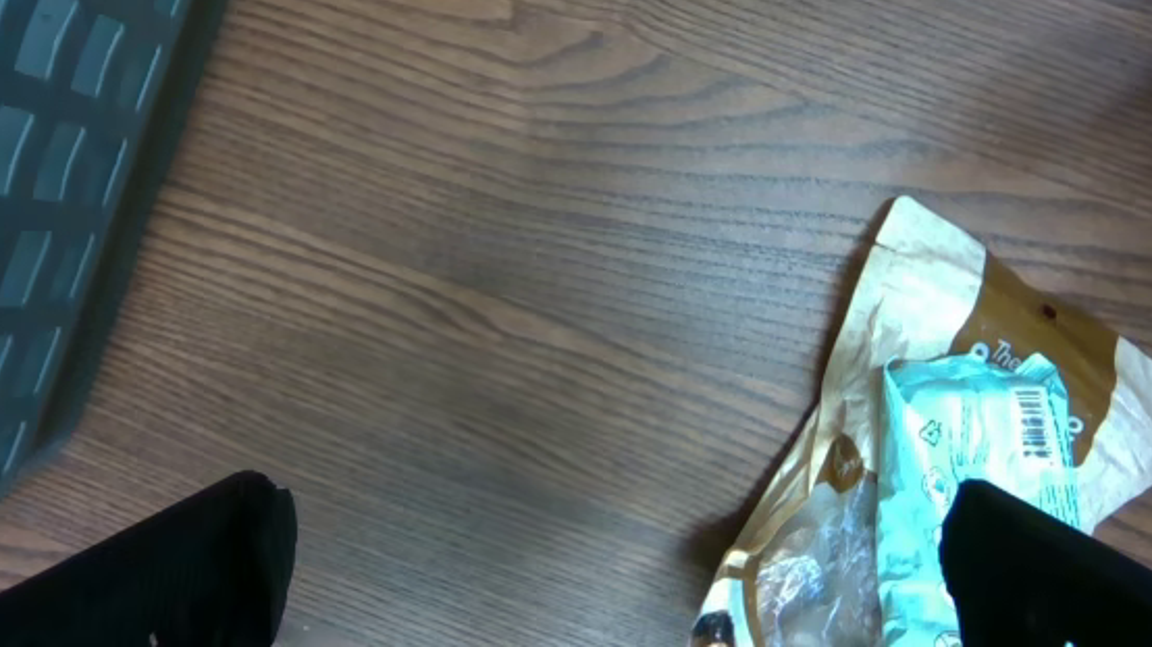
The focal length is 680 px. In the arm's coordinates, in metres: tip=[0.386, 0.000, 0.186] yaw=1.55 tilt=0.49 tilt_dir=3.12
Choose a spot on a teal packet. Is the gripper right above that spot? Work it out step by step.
Teal packet: pixel (974, 419)
Where the gripper would land: (602, 367)
Offset right in the image ≈ 0.132 m
Offset up in the image ≈ -0.011 m
Image right, in the arm's axes = (cos(yaw), sin(yaw)) = (cos(1.55), sin(1.55)) = (0.021, 1.000)
Image up, in the arm's axes = (-sin(yaw), cos(yaw)) = (-1.000, 0.021)
Move = offset right * image right + offset up * image up = 0.132 * (0.021, 1.000) + (-0.011) * (-1.000, 0.021) = (0.014, 0.132) m
Target = tip + move = (0.386, 0.000) + (0.014, 0.132) = (0.400, 0.132) m
Length of the move = sqrt(0.014^2 + 0.132^2) = 0.133 m
Lined up (within 0.02 m)? 0.133 >= 0.02, so no
